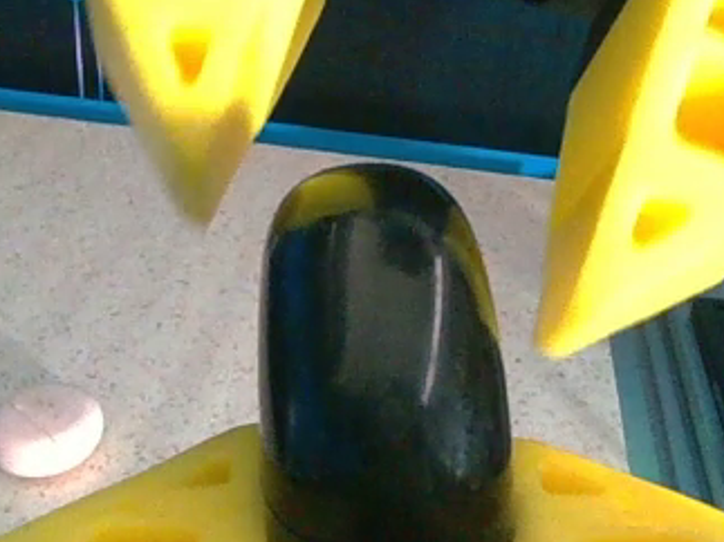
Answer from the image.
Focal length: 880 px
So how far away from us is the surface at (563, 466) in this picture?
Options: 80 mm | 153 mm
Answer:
80 mm
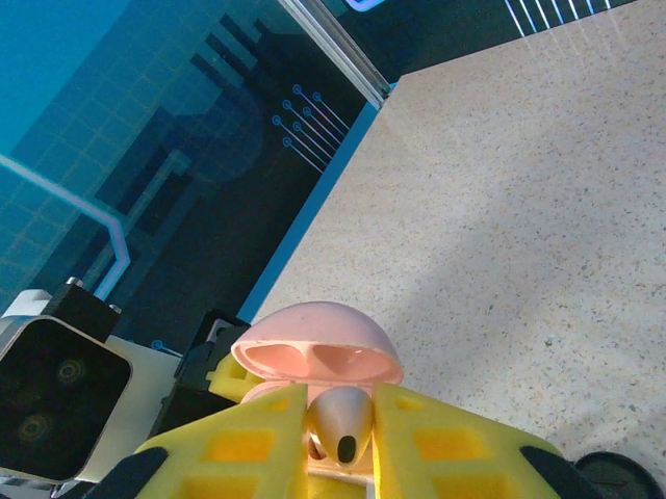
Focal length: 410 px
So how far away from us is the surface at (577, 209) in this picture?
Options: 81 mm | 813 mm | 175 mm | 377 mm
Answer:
377 mm
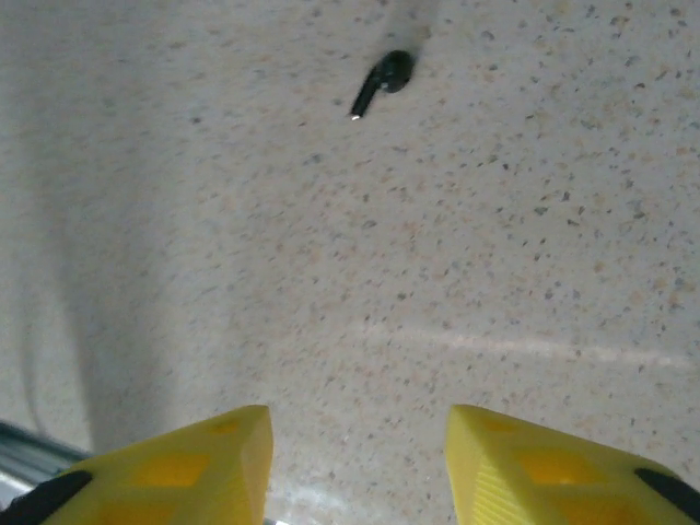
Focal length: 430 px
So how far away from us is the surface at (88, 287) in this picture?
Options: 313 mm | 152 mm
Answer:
313 mm
